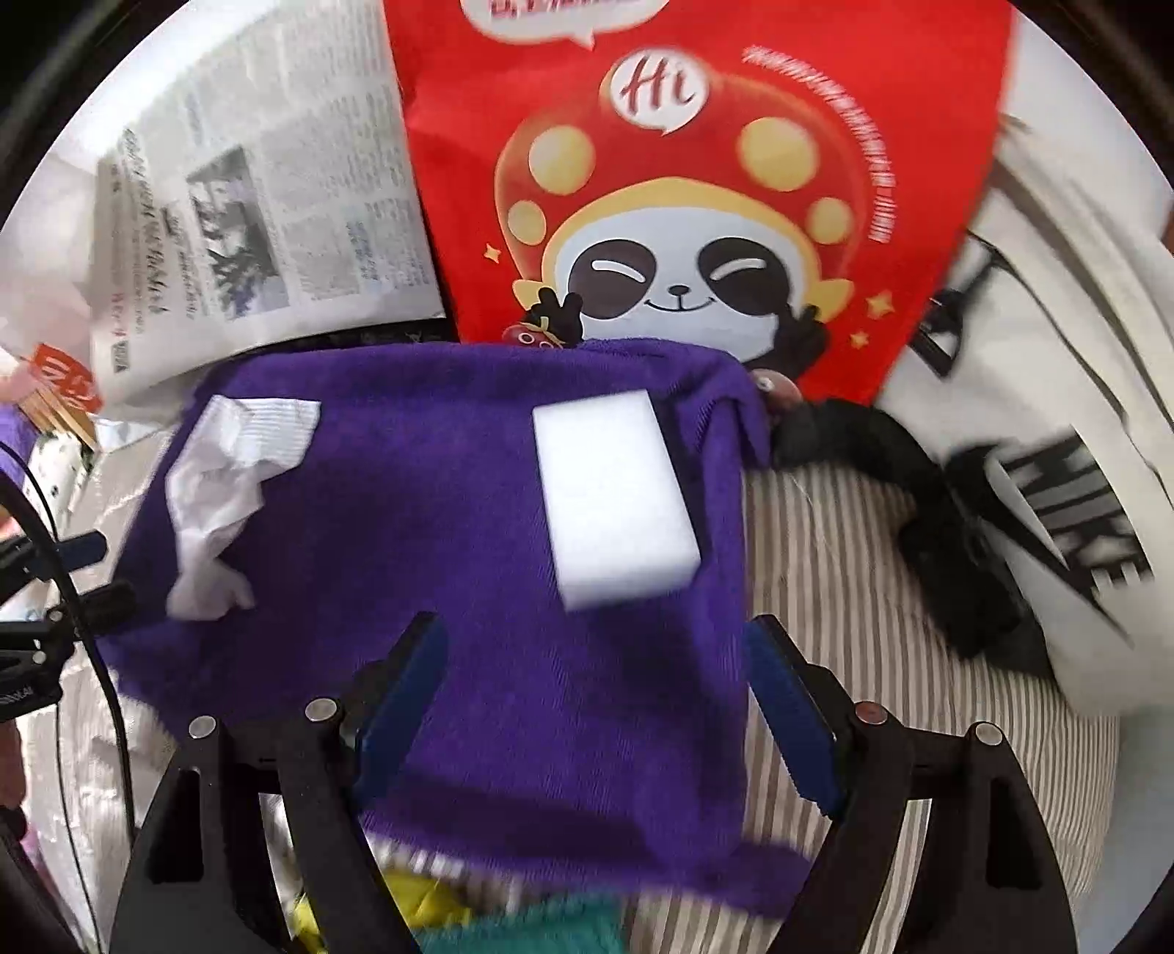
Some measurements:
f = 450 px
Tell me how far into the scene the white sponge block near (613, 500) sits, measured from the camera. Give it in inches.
6.4 in.
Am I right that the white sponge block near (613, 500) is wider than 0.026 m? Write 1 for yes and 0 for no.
1
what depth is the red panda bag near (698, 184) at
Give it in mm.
132 mm.
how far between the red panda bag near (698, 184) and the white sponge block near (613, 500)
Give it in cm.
12.3 cm.
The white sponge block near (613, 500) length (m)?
0.084 m.
